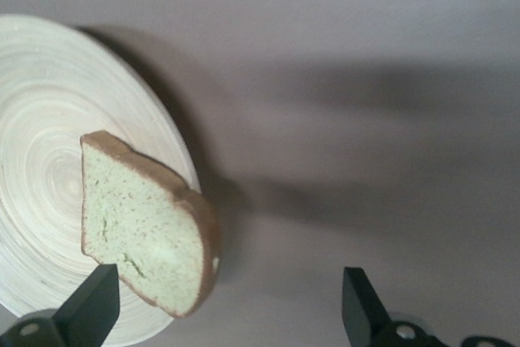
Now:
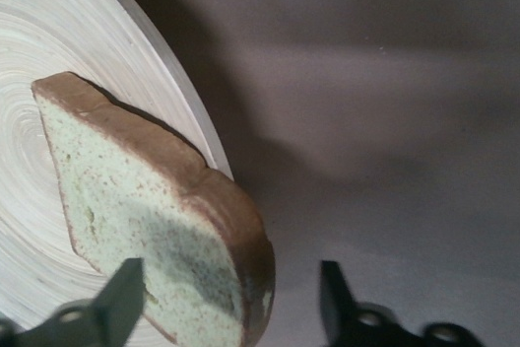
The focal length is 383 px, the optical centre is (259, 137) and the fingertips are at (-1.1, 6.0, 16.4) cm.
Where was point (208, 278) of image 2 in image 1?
[184, 249]
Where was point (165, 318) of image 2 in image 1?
[151, 287]
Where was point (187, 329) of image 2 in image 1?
[165, 290]
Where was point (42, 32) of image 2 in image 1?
[91, 106]
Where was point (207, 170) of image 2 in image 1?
[188, 189]
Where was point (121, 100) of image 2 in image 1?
[137, 149]
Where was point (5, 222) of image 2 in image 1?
[22, 235]
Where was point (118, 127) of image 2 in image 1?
[139, 164]
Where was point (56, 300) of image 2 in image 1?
[54, 297]
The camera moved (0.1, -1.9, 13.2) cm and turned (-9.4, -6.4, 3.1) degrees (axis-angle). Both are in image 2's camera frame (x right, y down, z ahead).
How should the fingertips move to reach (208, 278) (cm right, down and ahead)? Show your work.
Same point in image 1: (184, 249)
Lens distortion: small
Without the rotation = (184, 249) rotated by (9.4, 6.4, -3.1) degrees = (234, 185)
Parallax in y = 185 − 278 = -93 px
Pixels from centre = 185 − 137 = 48 px
Depth = (focal length × move down − pixels from centre × move ahead) / parallax = (383 × (-1.9) − 48 × 13.2) / (-93) = (-727.7 − 633.6) / (-93) = -1361.3 / (-93) = 14.6 cm
Right of the camera = (x − centre x) × depth / focal length = (208 − 259) × 14.6 / 383 = -1.9 cm
Down from the camera = (y − centre y) × depth / focal length = (278 − 137) × 14.6 / 383 = 5.4 cm
From the fingertips = (right, down, depth) − fingertips = (-1.9, 5.4, 14.6) − (-1.1, 6.0, 16.4) = (-0.8, -0.6, -1.8) cm
Would closing now pinch that exact spot? yes
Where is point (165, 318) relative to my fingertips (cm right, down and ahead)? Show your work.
Same point in image 1: (151, 287)
Lens distortion: small
Without the rotation = (151, 287) rotated by (9.4, 6.4, -3.1) degrees = (206, 220)
Parallax in y = 220 − 318 = -98 px
Pixels from centre = 220 − 137 = 83 px
Depth = (focal length × move down − pixels from centre × move ahead) / parallax = (383 × (-1.9) − 83 × 13.2) / (-98) = (-727.7 − 1095.6) / (-98) = -1823.3 / (-98) = 18.6 cm
Right of the camera = (x − centre x) × depth / focal length = (165 − 259) × 18.6 / 383 = -4.6 cm
Down from the camera = (y − centre y) × depth / focal length = (318 − 137) × 18.6 / 383 = 8.8 cm
From the fingertips = (right, down, depth) − fingertips = (-4.6, 8.8, 18.6) − (-1.1, 6.0, 16.4) = (-3.5, 2.8, 2.2) cm
Would closing now pinch that exact spot? no
